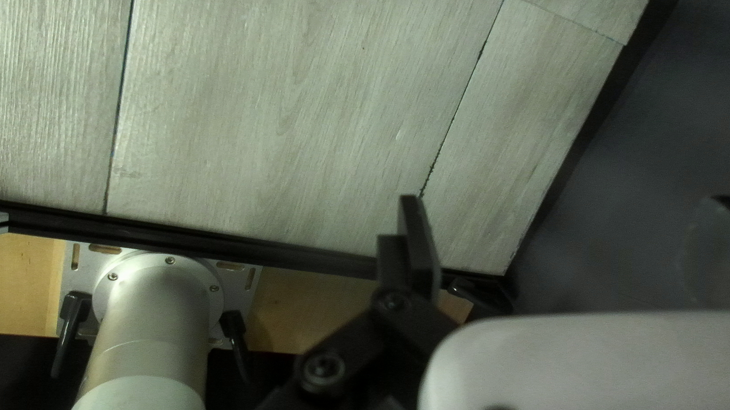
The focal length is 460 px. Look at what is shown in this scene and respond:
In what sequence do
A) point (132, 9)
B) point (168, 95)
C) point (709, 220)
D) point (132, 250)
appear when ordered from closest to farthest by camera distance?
point (709, 220) → point (132, 9) → point (168, 95) → point (132, 250)

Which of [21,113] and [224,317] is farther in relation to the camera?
[224,317]

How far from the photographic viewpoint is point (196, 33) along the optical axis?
0.377 m

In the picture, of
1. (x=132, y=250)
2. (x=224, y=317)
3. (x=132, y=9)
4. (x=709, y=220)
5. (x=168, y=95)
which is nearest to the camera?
(x=709, y=220)

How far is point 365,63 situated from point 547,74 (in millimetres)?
194

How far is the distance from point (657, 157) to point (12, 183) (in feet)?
2.006

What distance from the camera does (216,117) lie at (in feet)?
1.348

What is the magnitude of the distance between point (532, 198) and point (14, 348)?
0.589 metres

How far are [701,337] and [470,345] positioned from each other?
4.0 centimetres

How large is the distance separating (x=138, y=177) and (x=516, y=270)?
0.456 meters

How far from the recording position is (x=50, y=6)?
34.5 cm

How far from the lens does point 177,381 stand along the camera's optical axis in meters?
0.340

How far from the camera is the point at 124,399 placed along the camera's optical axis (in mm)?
316

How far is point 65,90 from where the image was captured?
37.2 cm

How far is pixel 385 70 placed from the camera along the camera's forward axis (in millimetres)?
429

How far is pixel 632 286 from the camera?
18.86 inches

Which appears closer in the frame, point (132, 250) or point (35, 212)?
point (35, 212)

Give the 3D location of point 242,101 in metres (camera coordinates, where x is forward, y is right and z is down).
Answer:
(0.410, -0.109, -0.092)

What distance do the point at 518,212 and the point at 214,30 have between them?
383 mm

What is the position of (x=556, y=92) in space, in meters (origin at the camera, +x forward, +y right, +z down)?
(0.486, 0.202, -0.119)

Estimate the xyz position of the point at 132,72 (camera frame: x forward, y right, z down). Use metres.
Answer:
(0.378, -0.191, -0.109)

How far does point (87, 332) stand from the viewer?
47.0 cm

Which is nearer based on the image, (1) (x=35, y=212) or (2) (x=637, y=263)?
(1) (x=35, y=212)
